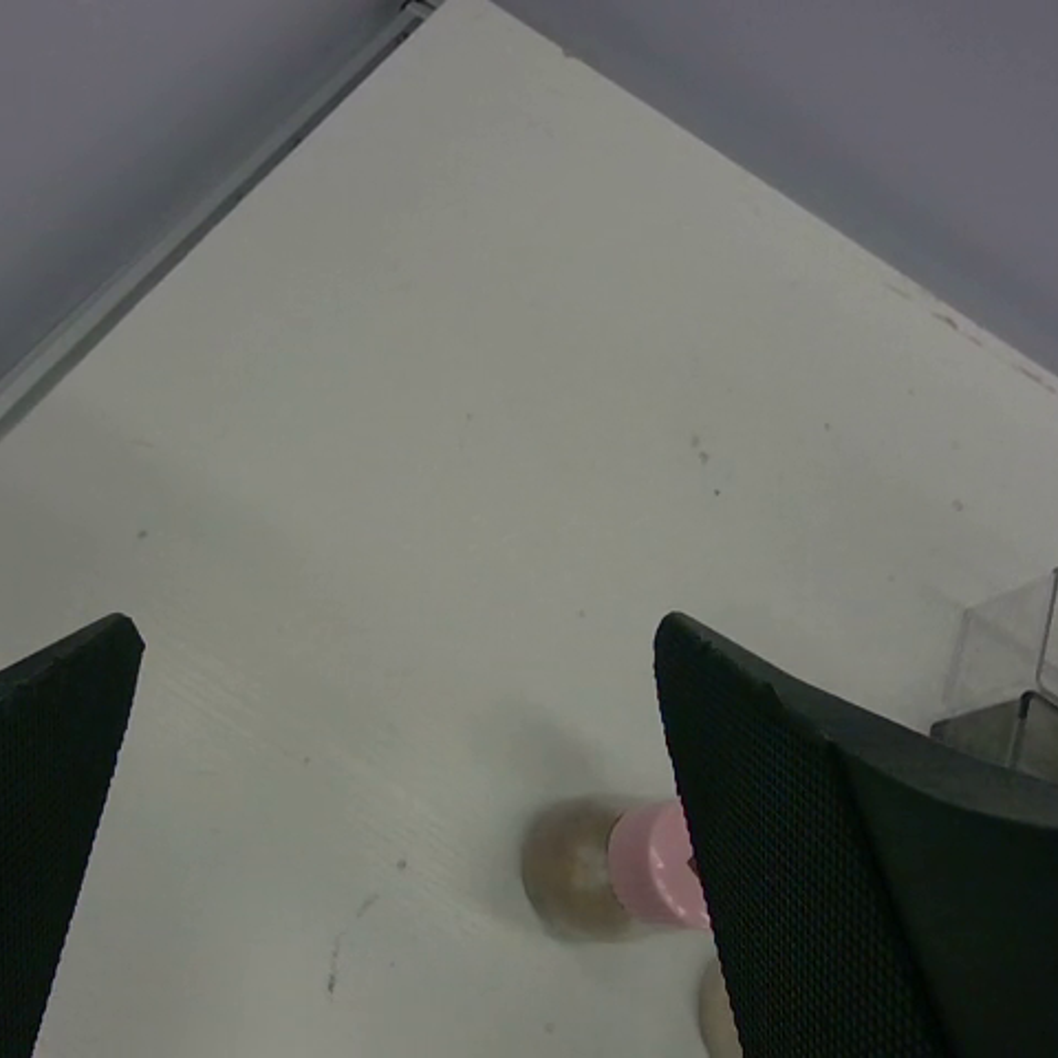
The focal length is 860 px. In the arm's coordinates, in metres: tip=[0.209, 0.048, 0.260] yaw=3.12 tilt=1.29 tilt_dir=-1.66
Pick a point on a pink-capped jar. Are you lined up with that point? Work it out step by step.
Pink-capped jar: pixel (607, 860)
Spot straight below the gripper: (270, 834)
Gap right in the picture ~ 0.126 m
Gap up in the picture ~ -0.013 m
Picture right, in the arm's axes = (cos(yaw), sin(yaw)) = (cos(3.12), sin(3.12)) = (-1.000, 0.022)
Picture up, in the arm's axes = (-sin(yaw), cos(yaw)) = (-0.022, -1.000)
Move = gap right * picture right + gap up * picture up = 0.126 * (-1.000, 0.022) + (-0.013) * (-0.022, -1.000) = (-0.126, 0.016) m
Target = tip + move = (0.209, 0.048) + (-0.126, 0.016) = (0.083, 0.064) m
Length of the move = sqrt((-0.126)**2 + 0.016**2) = 0.127 m
Lined up (within 0.02 m)? 0.127 >= 0.02, so no
